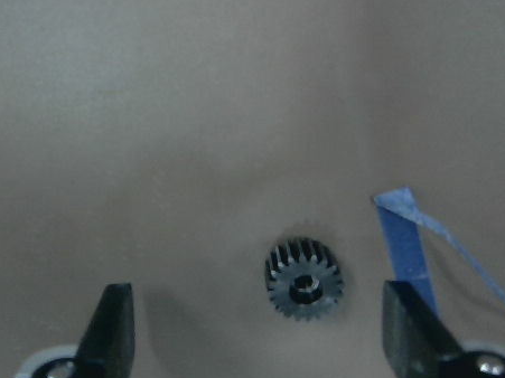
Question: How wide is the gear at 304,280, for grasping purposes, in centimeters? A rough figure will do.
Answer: About 2 cm.

